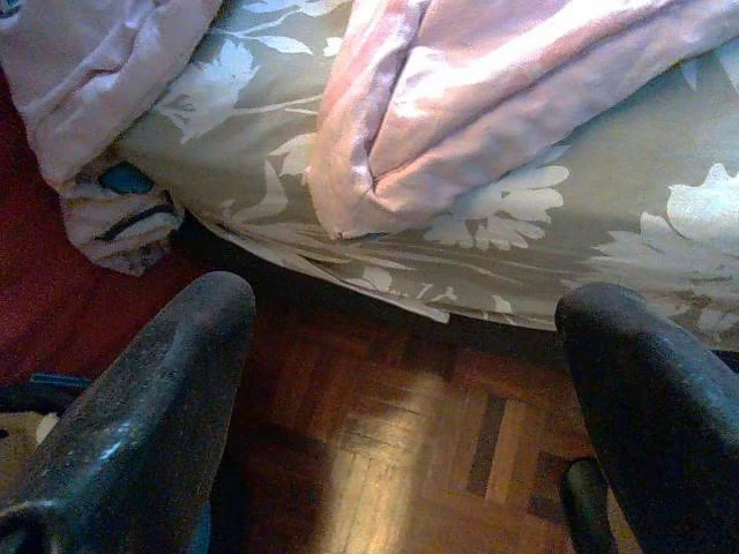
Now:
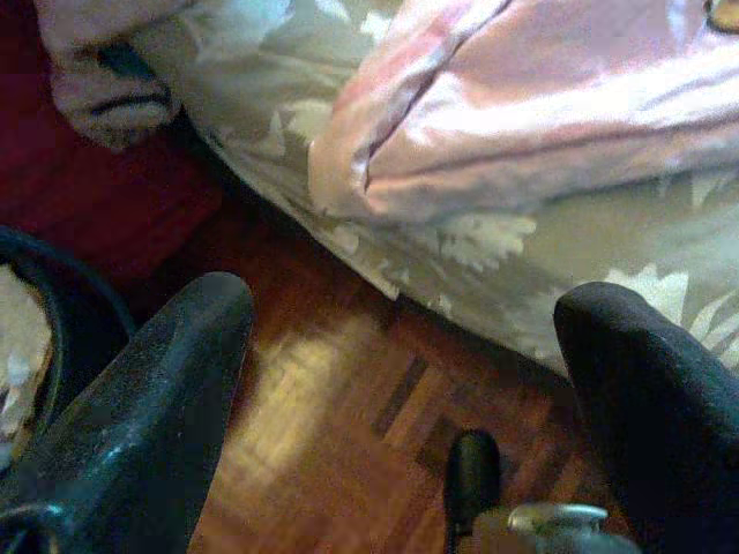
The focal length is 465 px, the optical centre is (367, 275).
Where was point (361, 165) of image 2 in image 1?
[362, 166]
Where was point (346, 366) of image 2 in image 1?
[420, 428]
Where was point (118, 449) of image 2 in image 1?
on the gripper
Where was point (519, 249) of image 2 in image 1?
[559, 204]
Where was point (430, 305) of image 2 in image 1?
[487, 316]
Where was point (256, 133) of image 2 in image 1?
[255, 193]
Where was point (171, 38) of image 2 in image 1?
[154, 131]
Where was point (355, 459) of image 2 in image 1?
[461, 531]
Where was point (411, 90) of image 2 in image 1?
[389, 73]
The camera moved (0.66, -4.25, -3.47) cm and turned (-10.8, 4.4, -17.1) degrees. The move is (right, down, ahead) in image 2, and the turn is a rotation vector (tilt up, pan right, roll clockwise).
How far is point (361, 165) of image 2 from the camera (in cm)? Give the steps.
In image 1: (362, 166)
Lens distortion: small
With the camera's turn undone = (362, 166) rotated by (10.8, -4.4, 17.1) degrees = (373, 67)
Disparity in y = 67 - 165 = -98 px
Pixels from centre = 67 - 275 = -208 px
Depth = (focal length * move down - pixels from centre * move ahead) / disparity = (465 * (-4.25) - (-208) * (-3.47)) / (-98) = (-1976.25 - 721.76) / (-98) = -2698.01 / (-98) = 27.5 cm
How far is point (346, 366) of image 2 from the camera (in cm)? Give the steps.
In image 1: (420, 428)
Lens distortion: small
With the camera's turn undone = (420, 428) rotated by (10.8, -4.4, 17.1) degrees = (351, 340)
Disparity in y = 340 - 366 = -26 px
Pixels from centre = 340 - 275 = 65 px
Depth = (focal length * move down - pixels from centre * move ahead) / disparity = (465 * (-4.25) - 65 * (-3.47)) / (-26) = (-1976.25 - (-225.55)) / (-26) = -1750.7 / (-26) = 67.3 cm
